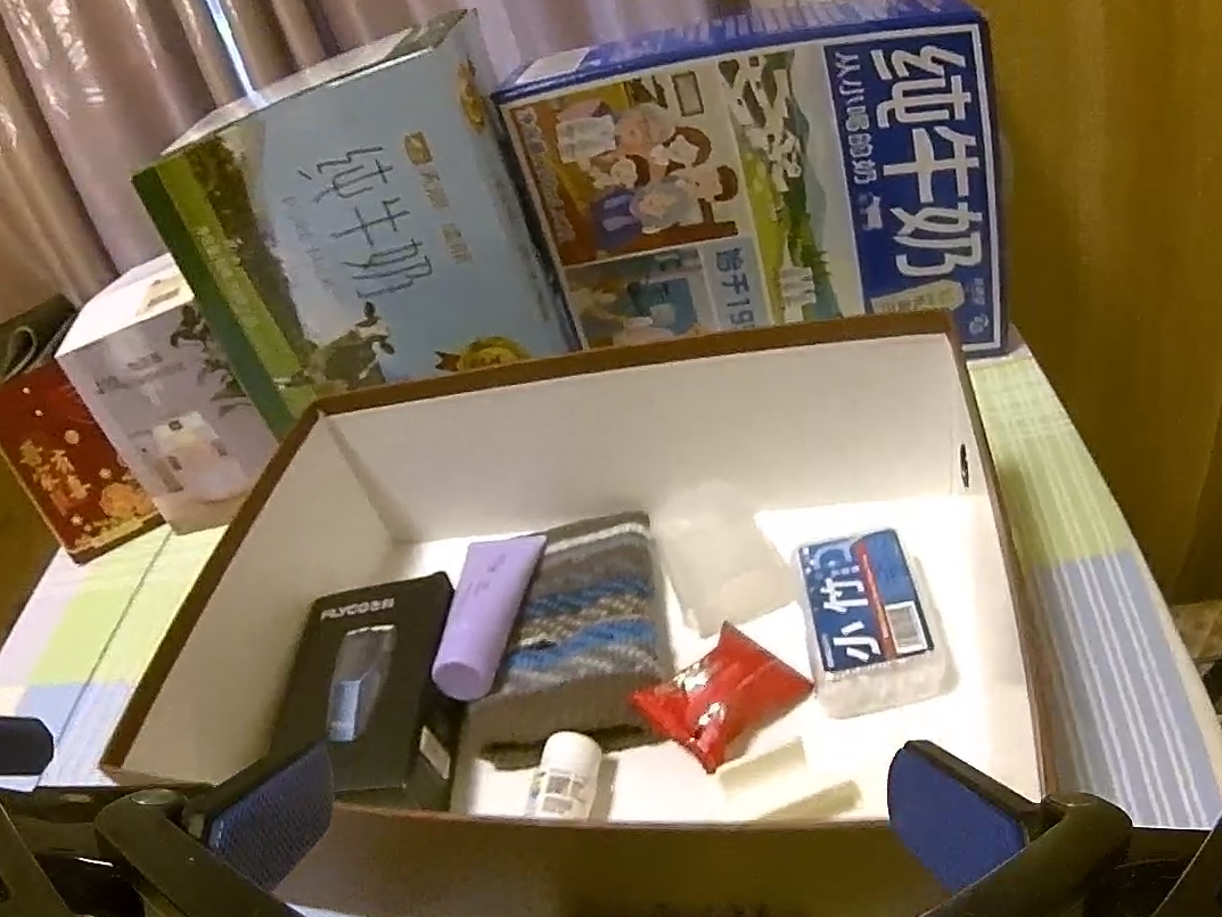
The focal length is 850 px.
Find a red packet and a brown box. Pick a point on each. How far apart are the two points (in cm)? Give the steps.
Red packet: pixel (736, 687), depth ≈ 36.1 cm
Brown box: pixel (843, 425), depth ≈ 40.9 cm
Difference in the image plane ≈ 13.5 cm
Depth difference = 40.9 - 36.1 = 4.8 cm
Straight-line distance = √(difference in the image plane² + depth difference²) = √(13.5² + 4.8²) = 14.3 cm
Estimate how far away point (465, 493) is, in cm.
48.8
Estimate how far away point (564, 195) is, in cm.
47.4
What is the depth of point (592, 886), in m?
0.259
